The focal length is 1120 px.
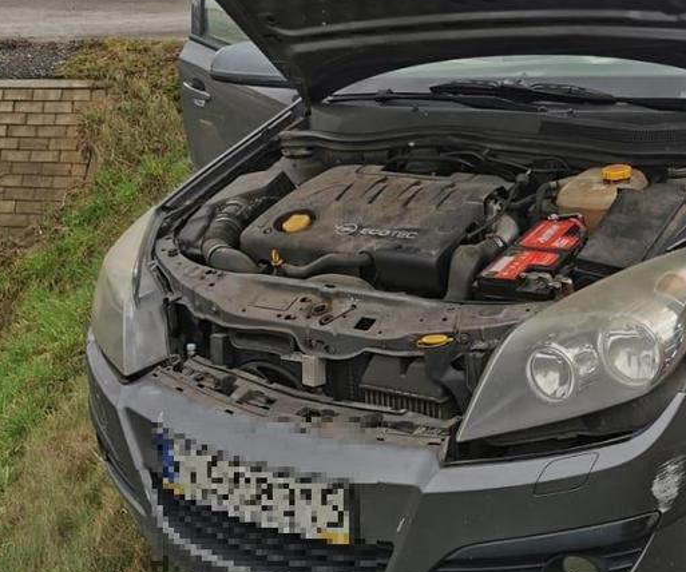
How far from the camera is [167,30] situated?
9582 mm

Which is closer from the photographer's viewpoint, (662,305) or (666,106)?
(662,305)

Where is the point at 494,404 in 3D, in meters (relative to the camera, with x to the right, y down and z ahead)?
(0.31, 0.24, 2.25)

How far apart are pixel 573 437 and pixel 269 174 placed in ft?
5.62

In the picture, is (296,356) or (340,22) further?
(340,22)

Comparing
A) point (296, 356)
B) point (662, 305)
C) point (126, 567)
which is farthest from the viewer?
point (126, 567)

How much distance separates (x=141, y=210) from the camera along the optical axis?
23.7 ft

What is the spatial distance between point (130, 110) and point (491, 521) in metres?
6.17

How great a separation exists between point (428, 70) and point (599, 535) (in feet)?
6.32

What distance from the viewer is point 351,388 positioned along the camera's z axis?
8.47ft

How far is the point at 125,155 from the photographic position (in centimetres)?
763

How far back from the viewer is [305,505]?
235cm

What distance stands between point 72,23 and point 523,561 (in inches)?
349

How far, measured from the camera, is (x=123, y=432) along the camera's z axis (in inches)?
107

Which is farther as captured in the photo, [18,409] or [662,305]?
[18,409]

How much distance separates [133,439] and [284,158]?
1.33m

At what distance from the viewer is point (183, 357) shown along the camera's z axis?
9.34ft

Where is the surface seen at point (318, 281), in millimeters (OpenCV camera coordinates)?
(-59, -11, 2812)

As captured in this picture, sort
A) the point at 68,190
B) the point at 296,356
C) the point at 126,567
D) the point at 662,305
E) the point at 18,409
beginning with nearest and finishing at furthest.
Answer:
the point at 662,305 < the point at 296,356 < the point at 126,567 < the point at 18,409 < the point at 68,190

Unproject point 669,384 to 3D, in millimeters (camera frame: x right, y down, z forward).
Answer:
(648, 195, 2179)

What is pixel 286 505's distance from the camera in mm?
2374

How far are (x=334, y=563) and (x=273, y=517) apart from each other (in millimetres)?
165

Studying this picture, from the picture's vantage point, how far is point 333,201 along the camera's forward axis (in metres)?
3.21
